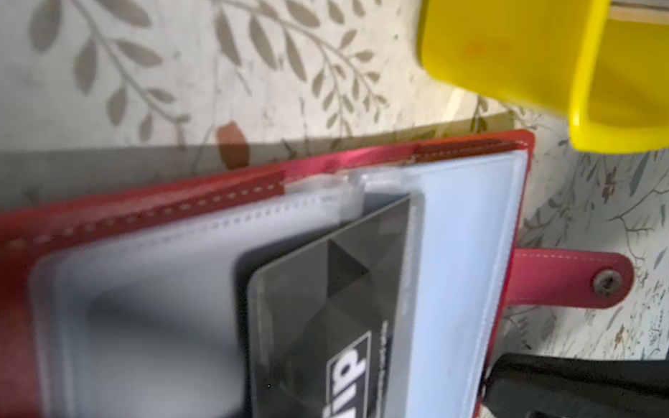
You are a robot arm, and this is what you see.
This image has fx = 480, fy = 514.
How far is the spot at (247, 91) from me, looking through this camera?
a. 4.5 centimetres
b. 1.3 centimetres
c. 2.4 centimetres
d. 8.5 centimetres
d.
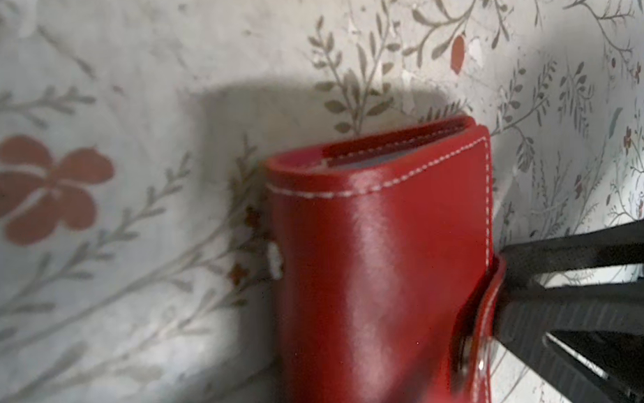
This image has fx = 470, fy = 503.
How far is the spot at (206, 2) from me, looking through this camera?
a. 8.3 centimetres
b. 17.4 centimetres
a.
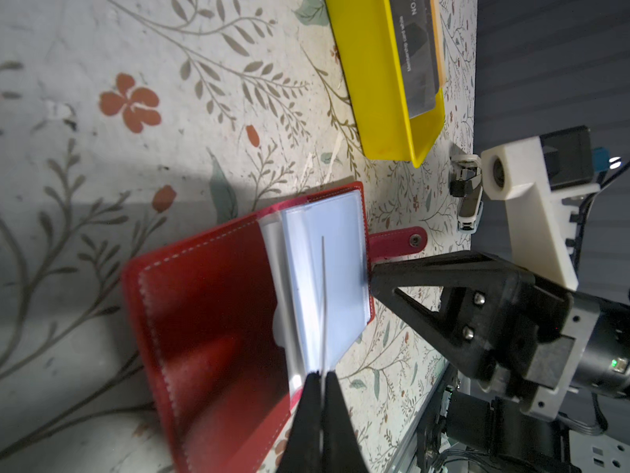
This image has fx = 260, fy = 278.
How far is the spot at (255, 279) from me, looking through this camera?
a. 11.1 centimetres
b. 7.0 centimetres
a.
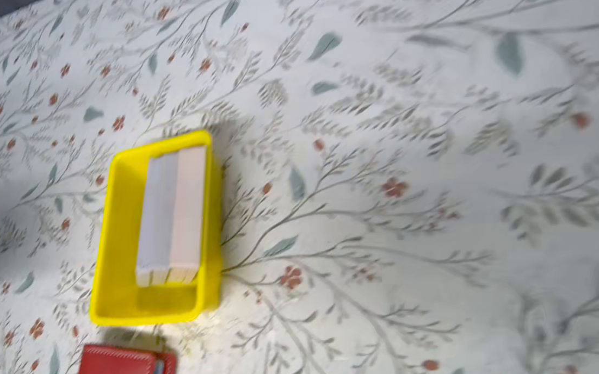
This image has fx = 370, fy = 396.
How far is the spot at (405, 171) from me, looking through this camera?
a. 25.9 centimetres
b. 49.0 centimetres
a.
